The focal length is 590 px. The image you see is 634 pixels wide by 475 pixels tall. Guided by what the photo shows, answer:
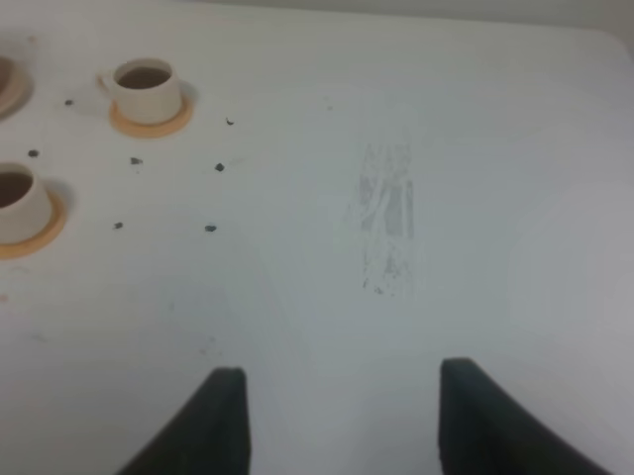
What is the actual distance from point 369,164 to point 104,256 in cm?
22.3

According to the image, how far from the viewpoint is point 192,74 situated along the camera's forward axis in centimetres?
58.4

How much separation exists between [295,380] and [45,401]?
149 millimetres

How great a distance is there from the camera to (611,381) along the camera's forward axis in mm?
101

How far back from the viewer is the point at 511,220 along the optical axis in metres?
0.463

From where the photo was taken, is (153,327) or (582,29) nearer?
(153,327)

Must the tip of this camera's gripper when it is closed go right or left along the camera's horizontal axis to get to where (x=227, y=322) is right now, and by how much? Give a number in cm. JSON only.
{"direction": "left", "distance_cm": 6.3}

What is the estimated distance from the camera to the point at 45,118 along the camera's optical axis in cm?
53.4

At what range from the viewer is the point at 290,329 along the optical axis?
15.54 inches

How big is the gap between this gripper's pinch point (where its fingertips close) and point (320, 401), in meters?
0.251

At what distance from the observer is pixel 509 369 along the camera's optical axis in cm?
37.8

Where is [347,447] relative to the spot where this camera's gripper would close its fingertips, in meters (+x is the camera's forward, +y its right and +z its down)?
(0.224, 0.014, 0.088)

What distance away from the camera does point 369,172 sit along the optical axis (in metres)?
0.497

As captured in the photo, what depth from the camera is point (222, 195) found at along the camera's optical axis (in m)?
0.475

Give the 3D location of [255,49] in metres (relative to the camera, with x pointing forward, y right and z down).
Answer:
(0.615, -0.061, -0.197)

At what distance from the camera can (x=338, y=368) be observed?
1.235 ft

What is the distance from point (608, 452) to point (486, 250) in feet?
1.154

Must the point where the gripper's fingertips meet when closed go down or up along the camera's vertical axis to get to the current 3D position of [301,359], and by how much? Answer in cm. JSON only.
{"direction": "down", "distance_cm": 4.5}

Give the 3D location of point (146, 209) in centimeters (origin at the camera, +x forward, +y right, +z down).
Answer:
(46.4, -13.1, -2.5)

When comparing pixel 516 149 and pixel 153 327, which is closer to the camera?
pixel 153 327

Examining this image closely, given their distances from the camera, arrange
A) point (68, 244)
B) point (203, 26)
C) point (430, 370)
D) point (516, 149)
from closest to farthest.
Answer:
point (430, 370)
point (68, 244)
point (516, 149)
point (203, 26)

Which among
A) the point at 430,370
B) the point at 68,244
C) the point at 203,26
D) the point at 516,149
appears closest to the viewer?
the point at 430,370

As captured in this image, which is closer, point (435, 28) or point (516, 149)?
point (516, 149)

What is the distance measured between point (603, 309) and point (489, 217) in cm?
10.4

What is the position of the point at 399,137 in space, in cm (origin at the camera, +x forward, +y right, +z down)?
(52.7, 7.5, -9.2)

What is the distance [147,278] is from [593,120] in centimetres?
41.6

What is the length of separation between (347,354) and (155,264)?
0.153 m
